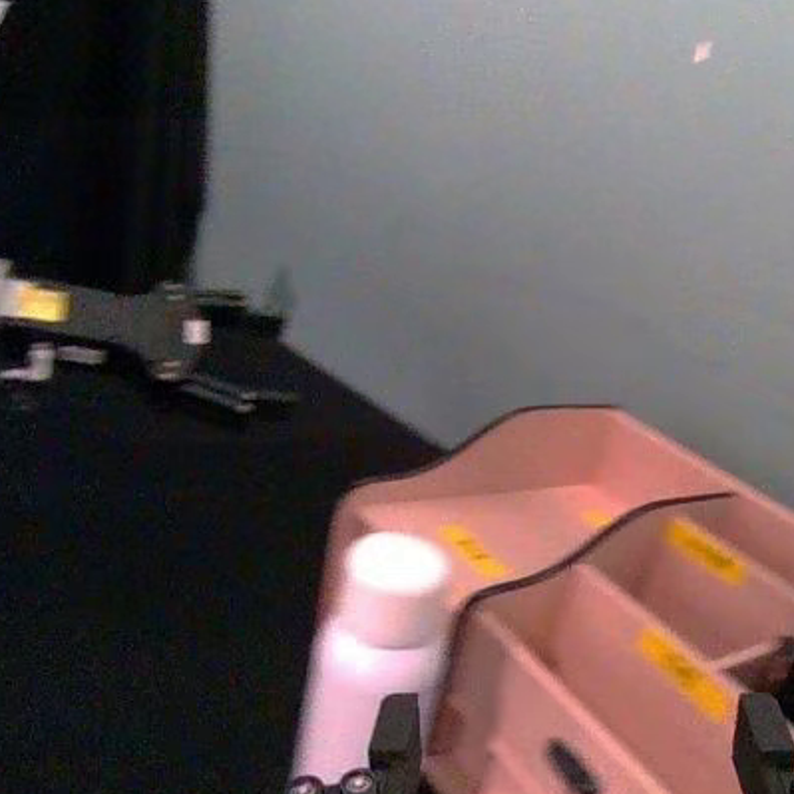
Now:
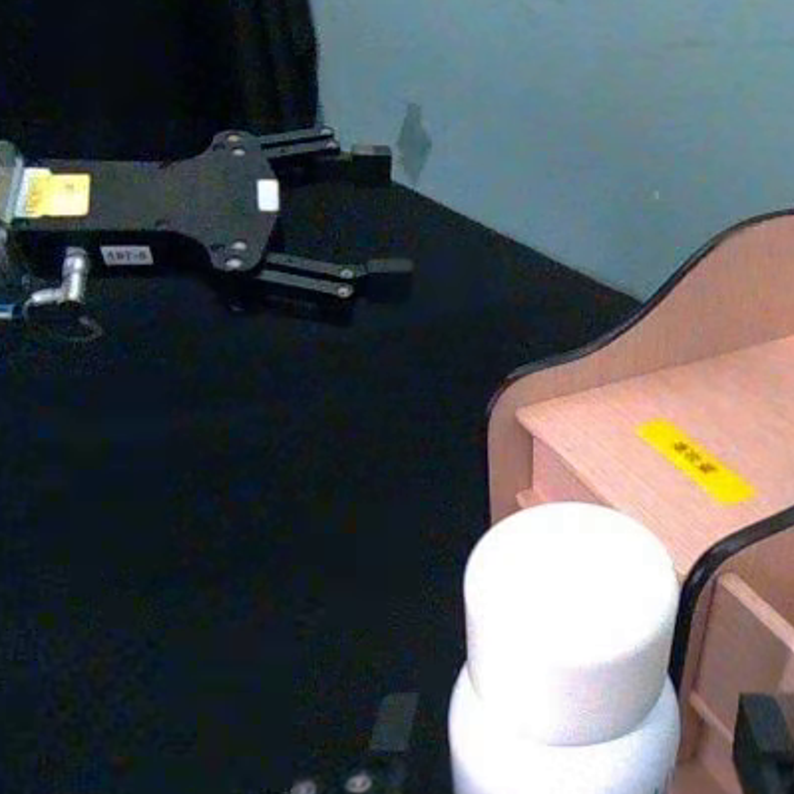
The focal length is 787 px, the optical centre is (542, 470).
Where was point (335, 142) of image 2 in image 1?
[245, 302]
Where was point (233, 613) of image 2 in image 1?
[107, 634]
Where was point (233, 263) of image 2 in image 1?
[166, 375]
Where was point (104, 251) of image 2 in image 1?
[62, 350]
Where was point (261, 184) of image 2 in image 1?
[189, 322]
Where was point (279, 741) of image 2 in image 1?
[144, 722]
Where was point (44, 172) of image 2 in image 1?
[32, 286]
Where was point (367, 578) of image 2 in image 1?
[217, 622]
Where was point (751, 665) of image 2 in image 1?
[491, 664]
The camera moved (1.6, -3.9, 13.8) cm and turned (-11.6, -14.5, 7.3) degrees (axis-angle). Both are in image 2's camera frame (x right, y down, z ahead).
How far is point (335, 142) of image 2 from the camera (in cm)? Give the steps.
In image 1: (245, 302)
Lens distortion: small
Without the rotation = (245, 302) rotated by (11.6, 14.5, -7.3) degrees = (418, 170)
Parallax in x = 418 - 335 = 83 px
Pixels from centre = 418 - 542 = -124 px
Depth = (focal length * move right - pixels from centre * move ahead) / parallax = (787 * 1.6 - (-124) * 13.8) / 83 = (1259.2 - (-1711.2)) / 83 = 2970.4 / 83 = 35.8 cm
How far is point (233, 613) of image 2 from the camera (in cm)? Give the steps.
In image 1: (107, 634)
Lens distortion: small
Without the rotation = (107, 634) rotated by (11.6, 14.5, -7.3) degrees = (358, 500)
Parallax in x = 358 - 233 = 125 px
Pixels from centre = 358 - 542 = -184 px
Depth = (focal length * move right - pixels from centre * move ahead) / parallax = (787 * 1.6 - (-184) * 13.8) / 125 = (1259.2 - (-2539.2)) / 125 = 3798.4 / 125 = 30.4 cm
